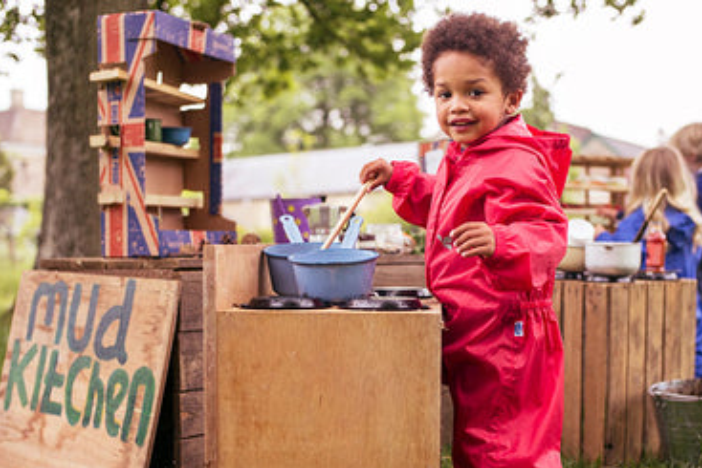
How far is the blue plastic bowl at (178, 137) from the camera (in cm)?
379.9
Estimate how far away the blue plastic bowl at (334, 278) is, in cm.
219.1
